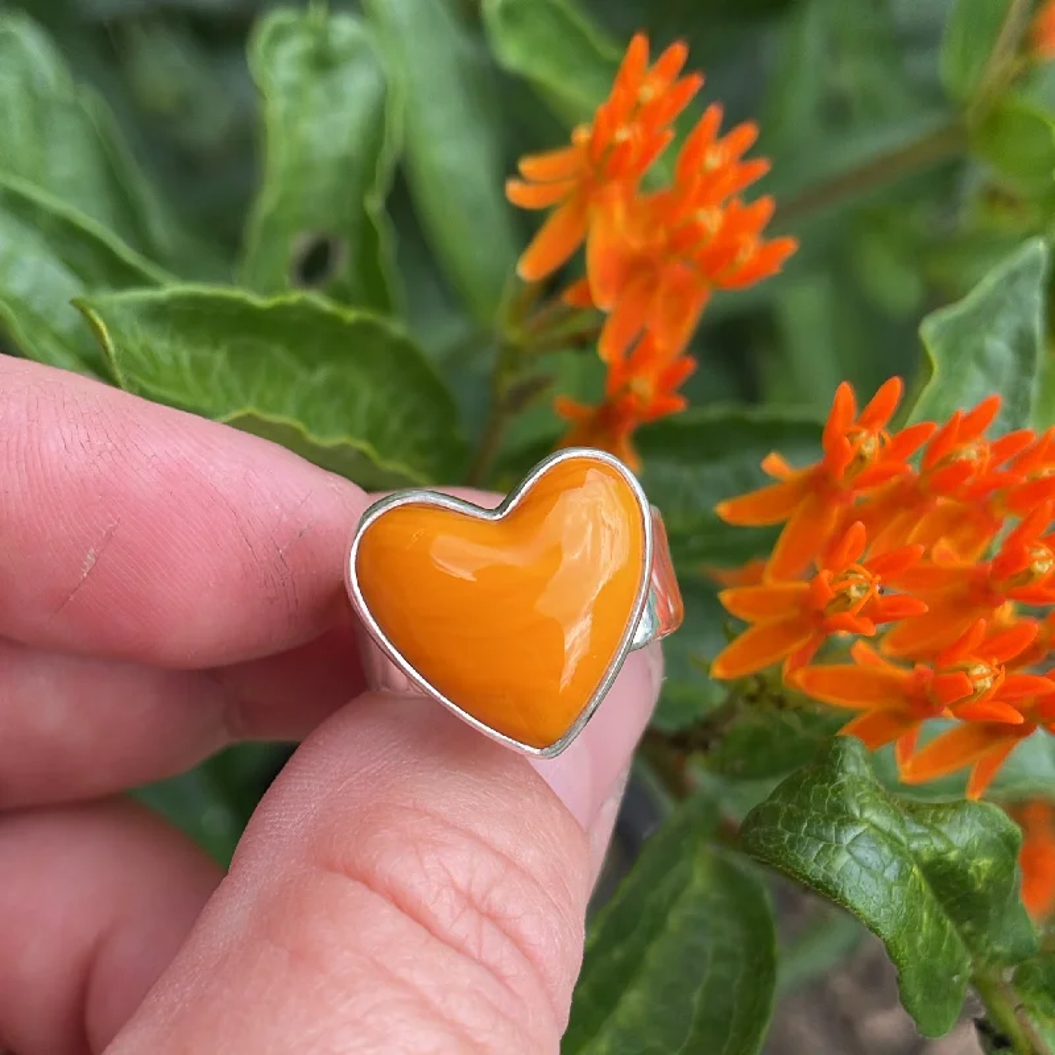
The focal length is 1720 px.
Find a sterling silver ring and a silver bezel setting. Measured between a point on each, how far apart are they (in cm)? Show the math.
Sterling silver ring: at (514, 596), depth ≈ 11.5 cm
Silver bezel setting: at (497, 513), depth ≈ 12.0 cm
Difference across the image ≈ 0.6 cm
Depth difference = 12.0 - 11.5 = 0.5 cm
Distance = √(difference across the image² + depth difference²) = √(0.6² + 0.5²) = 0.8 cm
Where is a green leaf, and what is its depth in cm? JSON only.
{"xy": [289, 376], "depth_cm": 14.4}
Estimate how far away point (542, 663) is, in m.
0.116
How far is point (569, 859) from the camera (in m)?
0.124
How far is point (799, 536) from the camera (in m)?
0.133
